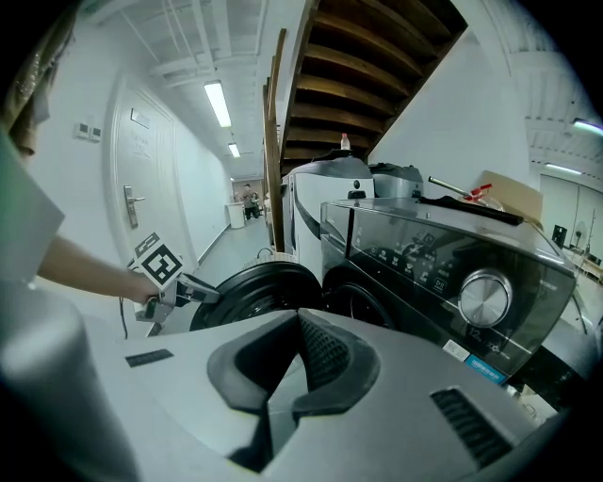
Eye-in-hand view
**Depth reading at the surface at x=212, y=272? [m]**
around 1.64 m

**The door near x=250, y=292 and the surface at x=341, y=262: distance? [m]**
around 0.26 m

